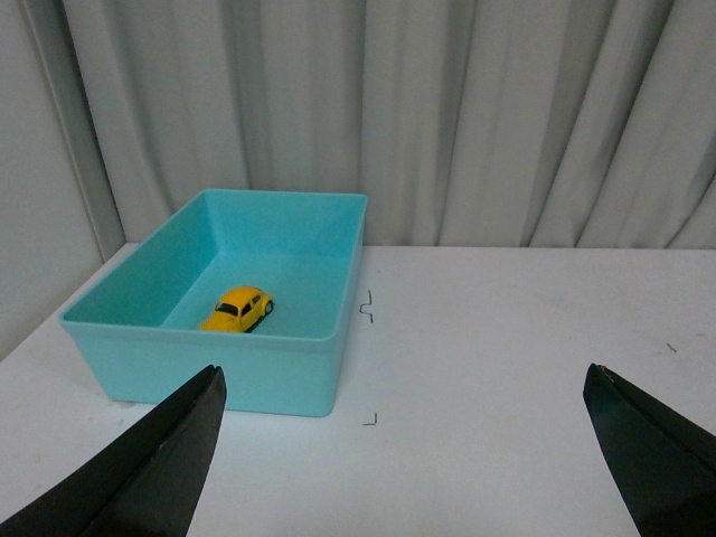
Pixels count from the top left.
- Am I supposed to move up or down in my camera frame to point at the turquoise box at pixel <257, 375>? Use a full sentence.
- In this camera frame, the fingers aim at the turquoise box at pixel <257, 375> once they move down.
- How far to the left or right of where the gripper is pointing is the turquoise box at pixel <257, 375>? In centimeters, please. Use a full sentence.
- Seen from the wrist camera, the turquoise box at pixel <257, 375> is offset from the fingertips by 9.2 centimetres to the left.
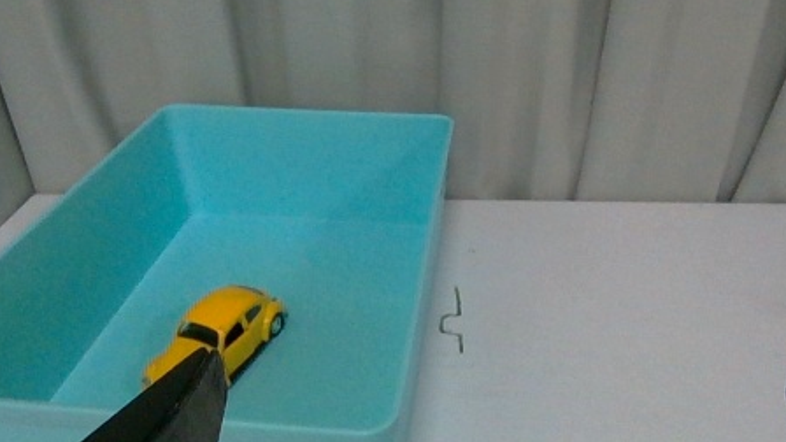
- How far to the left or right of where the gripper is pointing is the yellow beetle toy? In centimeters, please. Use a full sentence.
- Seen from the wrist camera, the yellow beetle toy is offset from the fingertips by 13.2 centimetres to the left.
